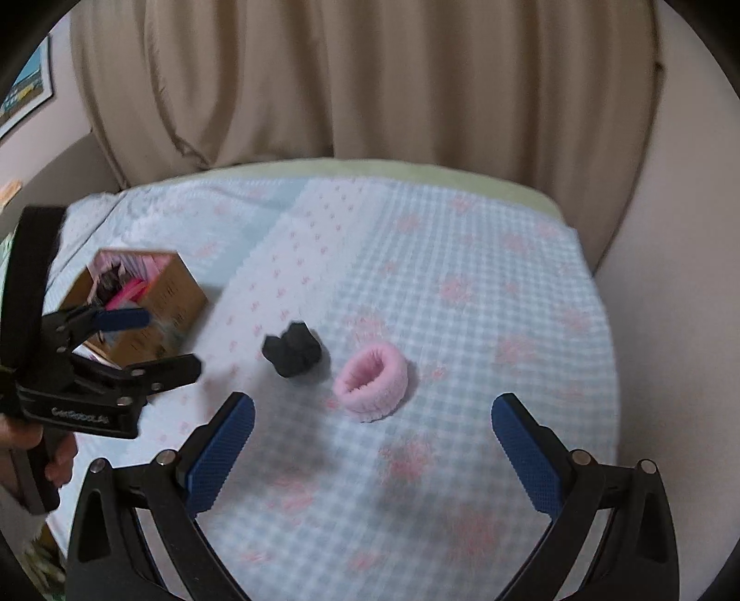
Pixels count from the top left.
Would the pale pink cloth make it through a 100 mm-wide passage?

yes

